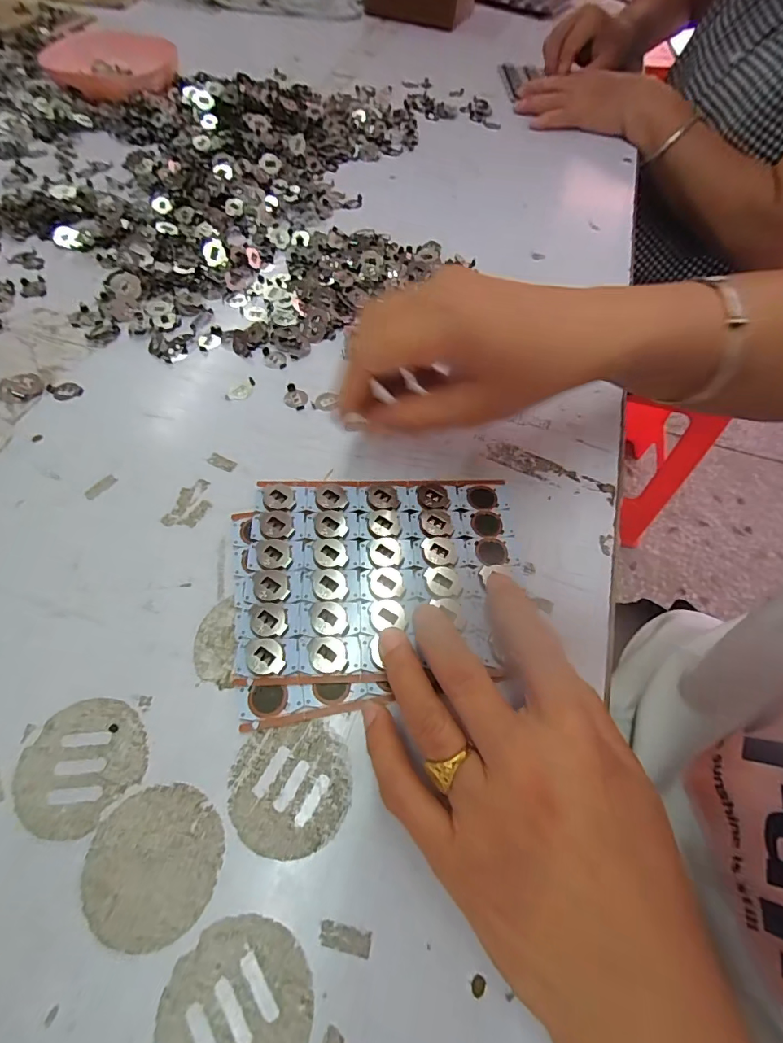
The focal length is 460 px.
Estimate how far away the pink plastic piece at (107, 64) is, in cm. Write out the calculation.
Edges: (37, 60), (177, 68)
Physical span: about 16.6 cm
Span in the image = sqrt((177 - 37)^2 + (68 - 60)^2) = 140 px
Depth = focal length * physical span / span in the image = 460 * 16.6 / 140 = 54.5 cm
